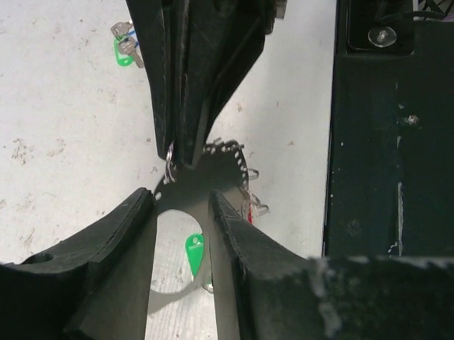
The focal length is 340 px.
Input: Suppose the image is mirrored across its horizontal midline. Is the silver key seen at (x=127, y=44) then right or left of centre?
Output: Left.
Input: Were the silver key seen at (x=127, y=44) dragged directly toward the gripper, would it drift left or right in this view?
Output: Right.
Input: If a gradient fades the image to black at its top edge, which of the silver key seen at (x=127, y=44) or the green tag seen at (x=193, y=244) would be dimmed more?
Output: The silver key.
Input: Tearing strips off a print of this image starting at its bottom, which of the silver key seen at (x=127, y=44) or the green tag seen at (x=193, y=244) is torn away first?
Output: The green tag.
